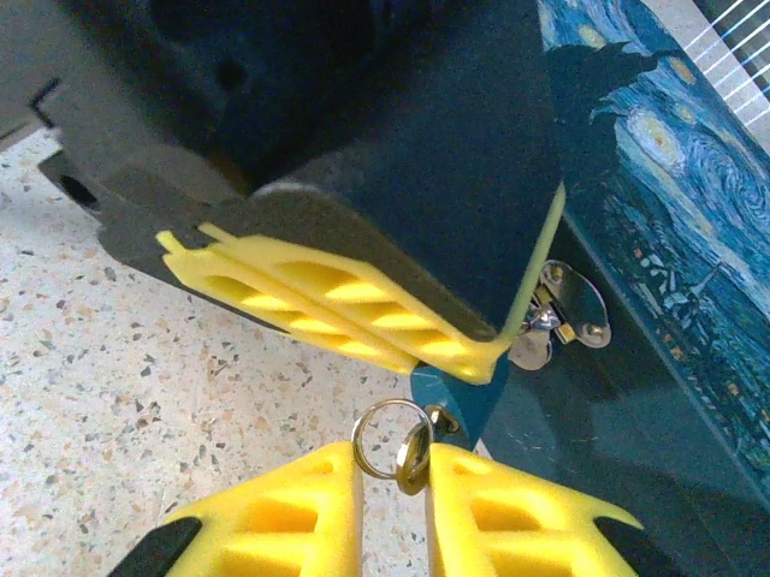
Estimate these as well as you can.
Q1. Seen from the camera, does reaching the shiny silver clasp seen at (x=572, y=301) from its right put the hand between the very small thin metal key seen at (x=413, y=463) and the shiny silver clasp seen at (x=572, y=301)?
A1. no

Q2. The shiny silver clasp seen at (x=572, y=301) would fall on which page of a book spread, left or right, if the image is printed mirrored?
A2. left

